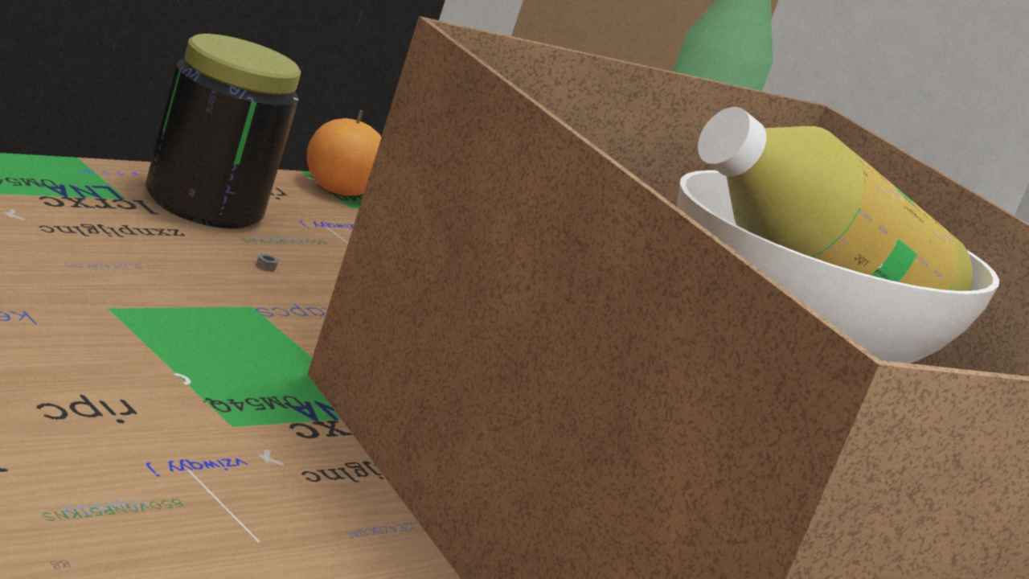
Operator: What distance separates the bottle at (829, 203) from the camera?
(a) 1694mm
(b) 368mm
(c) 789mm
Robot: (c)
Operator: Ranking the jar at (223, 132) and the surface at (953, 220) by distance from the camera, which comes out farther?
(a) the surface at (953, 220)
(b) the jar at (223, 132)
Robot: (b)
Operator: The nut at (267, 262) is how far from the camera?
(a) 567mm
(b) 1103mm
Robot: (b)
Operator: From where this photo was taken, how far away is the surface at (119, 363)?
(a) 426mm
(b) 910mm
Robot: (b)
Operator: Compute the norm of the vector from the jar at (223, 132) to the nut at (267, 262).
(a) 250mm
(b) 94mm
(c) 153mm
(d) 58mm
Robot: (b)
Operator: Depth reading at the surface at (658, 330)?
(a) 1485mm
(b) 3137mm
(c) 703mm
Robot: (c)
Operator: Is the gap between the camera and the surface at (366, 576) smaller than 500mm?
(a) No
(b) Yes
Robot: (a)
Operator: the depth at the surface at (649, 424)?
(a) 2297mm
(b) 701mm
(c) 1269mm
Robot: (b)
